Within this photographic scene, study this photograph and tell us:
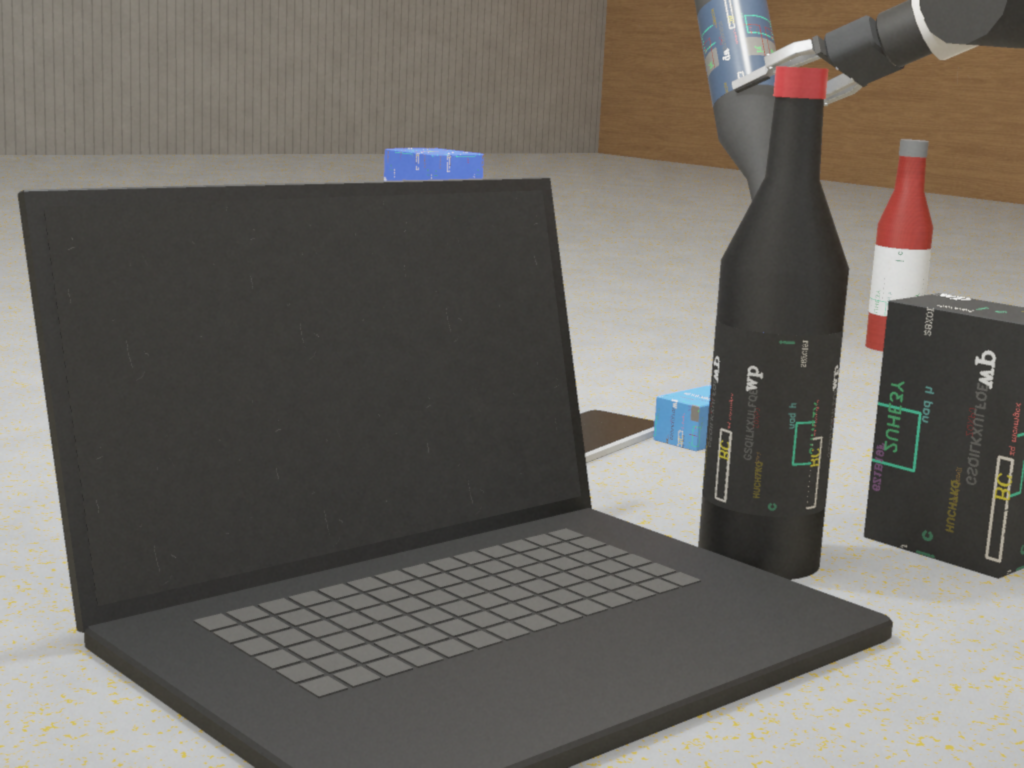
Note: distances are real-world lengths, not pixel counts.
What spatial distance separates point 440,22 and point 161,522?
12.395 ft

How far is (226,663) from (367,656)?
67 millimetres

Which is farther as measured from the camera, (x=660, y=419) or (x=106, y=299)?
(x=660, y=419)

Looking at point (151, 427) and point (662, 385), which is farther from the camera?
point (662, 385)

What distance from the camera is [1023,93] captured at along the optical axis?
11.883ft

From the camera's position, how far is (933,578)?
0.895 meters

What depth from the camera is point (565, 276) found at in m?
2.063

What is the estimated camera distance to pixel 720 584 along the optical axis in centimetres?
83.2

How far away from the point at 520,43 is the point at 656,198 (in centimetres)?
142.4

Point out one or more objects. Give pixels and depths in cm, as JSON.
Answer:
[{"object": "bottle", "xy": [730, 60], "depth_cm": 153.4}]

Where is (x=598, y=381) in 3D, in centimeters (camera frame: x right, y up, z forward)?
(8.3, 0.2, 139.8)

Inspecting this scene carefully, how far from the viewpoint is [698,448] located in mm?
1162

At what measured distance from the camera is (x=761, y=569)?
0.876 meters

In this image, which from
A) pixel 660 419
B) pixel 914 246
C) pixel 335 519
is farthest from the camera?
pixel 914 246

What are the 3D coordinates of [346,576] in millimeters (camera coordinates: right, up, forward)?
(-92, -107, 815)

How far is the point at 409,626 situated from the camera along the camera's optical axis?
0.746 meters

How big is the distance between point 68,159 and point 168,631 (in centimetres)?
308.2

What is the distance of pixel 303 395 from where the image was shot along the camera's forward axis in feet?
2.692
